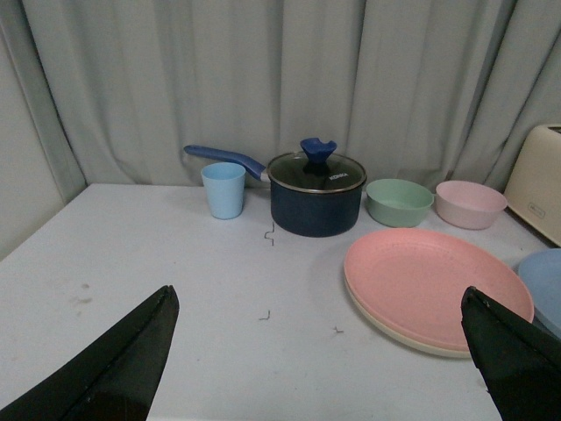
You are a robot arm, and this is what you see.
Counting only the direction the gripper points, the pink plate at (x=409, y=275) is ahead of the jaw tips by thirty centimetres.
In the photo, the pink plate is found to the right of the gripper.
